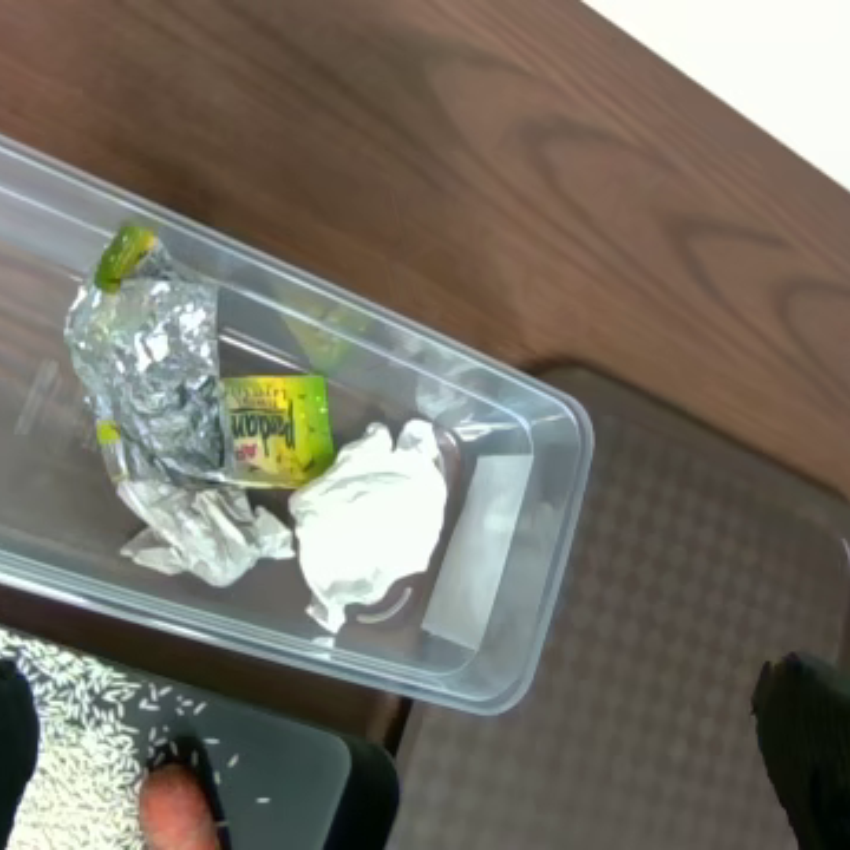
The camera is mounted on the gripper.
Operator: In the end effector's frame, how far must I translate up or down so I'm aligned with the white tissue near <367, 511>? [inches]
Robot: Move 5 inches down.
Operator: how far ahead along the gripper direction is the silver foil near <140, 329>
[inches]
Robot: 7 inches ahead.
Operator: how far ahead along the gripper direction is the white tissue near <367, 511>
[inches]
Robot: 9 inches ahead.
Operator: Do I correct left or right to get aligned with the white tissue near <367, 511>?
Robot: Should be left.
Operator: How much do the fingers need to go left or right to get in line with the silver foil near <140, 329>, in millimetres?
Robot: Close to 89 millimetres left.
